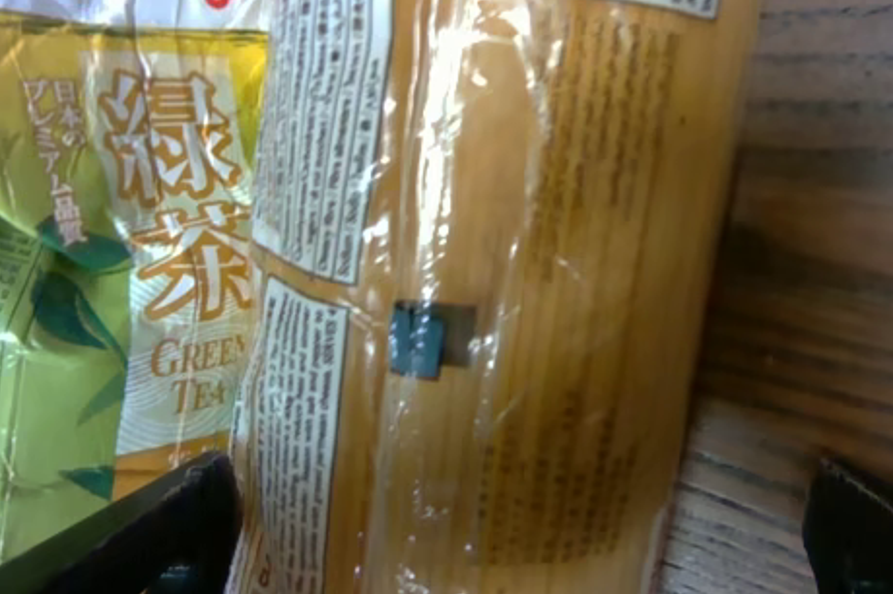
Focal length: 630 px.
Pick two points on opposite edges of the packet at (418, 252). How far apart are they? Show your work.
Real size ~ 6.5 cm
Endpoints: (254, 238), (707, 278)
Size in pixels = sqrt((707 - 254)**2 + (278 - 238)**2) = 455 px
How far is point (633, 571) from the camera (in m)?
0.095
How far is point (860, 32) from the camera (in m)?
0.093
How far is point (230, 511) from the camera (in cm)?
9.3
